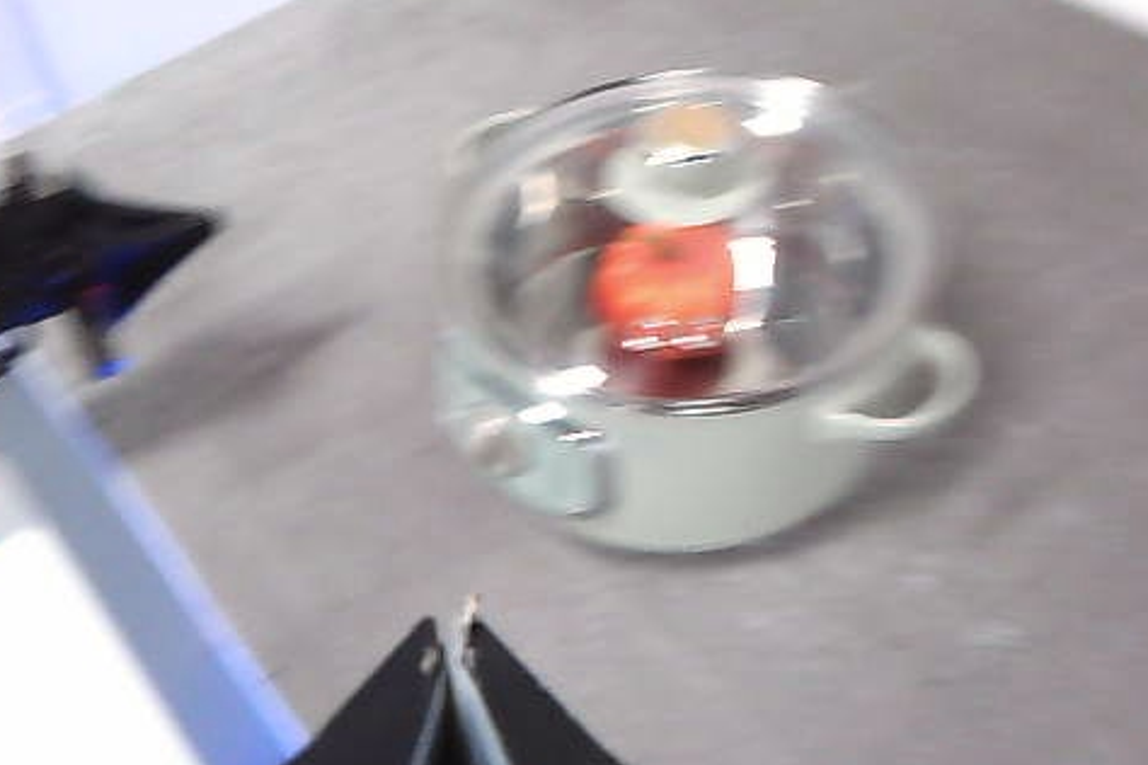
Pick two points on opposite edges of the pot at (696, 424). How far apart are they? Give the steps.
Real size ≈ 26.9 cm
Opposite edges: (621, 79), (754, 544)
Size in pixels = √((754 − 621)² + (544 − 79)²) = 484 px
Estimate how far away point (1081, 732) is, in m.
0.51
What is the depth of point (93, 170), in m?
0.85
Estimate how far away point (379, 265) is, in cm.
75.6
